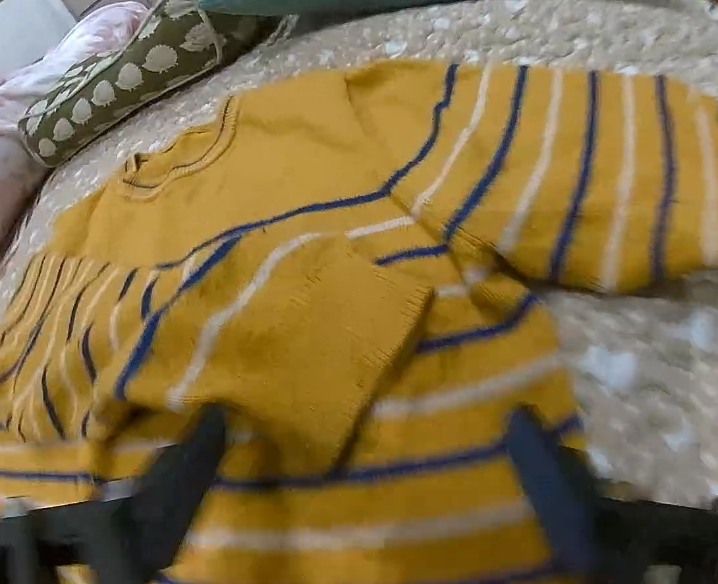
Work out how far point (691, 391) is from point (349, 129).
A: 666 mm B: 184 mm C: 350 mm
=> B
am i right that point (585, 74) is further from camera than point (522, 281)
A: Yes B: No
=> A
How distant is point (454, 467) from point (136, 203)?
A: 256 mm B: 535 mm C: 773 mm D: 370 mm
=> A
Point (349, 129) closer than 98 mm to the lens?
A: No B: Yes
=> A
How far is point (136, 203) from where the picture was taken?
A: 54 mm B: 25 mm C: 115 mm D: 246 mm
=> D
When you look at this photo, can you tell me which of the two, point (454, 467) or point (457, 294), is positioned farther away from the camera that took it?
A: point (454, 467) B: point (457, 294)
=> B
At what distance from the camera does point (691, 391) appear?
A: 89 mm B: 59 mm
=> A
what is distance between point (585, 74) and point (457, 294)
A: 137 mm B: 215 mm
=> A
